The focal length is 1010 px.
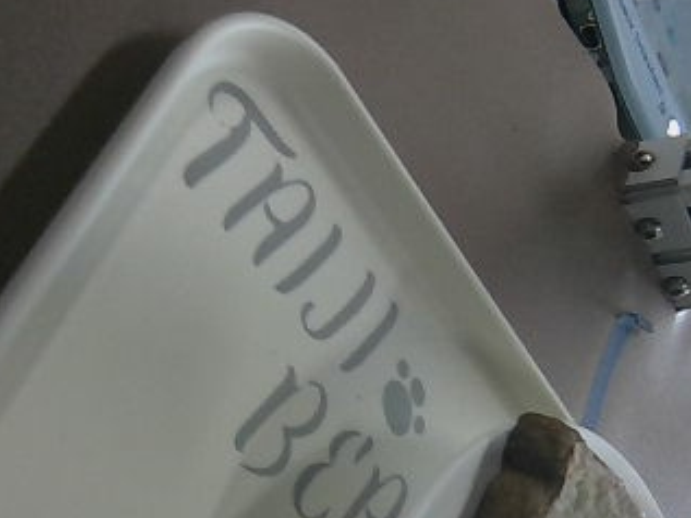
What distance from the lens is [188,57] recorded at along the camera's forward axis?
0.686 feet

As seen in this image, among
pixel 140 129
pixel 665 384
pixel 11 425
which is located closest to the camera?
pixel 11 425

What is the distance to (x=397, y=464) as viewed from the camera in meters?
0.263

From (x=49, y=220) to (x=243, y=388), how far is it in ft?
0.192

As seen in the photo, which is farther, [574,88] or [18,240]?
[574,88]

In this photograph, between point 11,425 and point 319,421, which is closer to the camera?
point 11,425

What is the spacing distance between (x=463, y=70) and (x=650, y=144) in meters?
0.122

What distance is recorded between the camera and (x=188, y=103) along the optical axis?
0.717 ft

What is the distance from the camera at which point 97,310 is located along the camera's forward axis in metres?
0.194

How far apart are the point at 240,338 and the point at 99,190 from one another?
0.165ft

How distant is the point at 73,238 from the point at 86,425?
0.035 metres

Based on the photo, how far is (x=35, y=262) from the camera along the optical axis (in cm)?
18.2

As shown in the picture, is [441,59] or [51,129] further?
[441,59]

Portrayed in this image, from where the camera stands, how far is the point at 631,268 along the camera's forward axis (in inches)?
15.46

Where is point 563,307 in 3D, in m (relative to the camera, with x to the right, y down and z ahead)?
(0.075, 0.017, 0.346)

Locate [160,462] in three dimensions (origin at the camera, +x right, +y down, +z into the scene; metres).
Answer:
(-0.037, 0.041, 0.201)

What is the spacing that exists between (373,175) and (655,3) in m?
0.468

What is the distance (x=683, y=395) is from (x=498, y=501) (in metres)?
0.218

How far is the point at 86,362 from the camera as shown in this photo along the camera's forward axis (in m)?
0.190

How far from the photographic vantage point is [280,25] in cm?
22.8

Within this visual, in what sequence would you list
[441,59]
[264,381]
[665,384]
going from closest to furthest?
[264,381], [441,59], [665,384]

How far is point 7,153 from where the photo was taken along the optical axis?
0.183 meters

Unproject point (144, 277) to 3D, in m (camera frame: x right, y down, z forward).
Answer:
(-0.040, 0.004, 0.204)
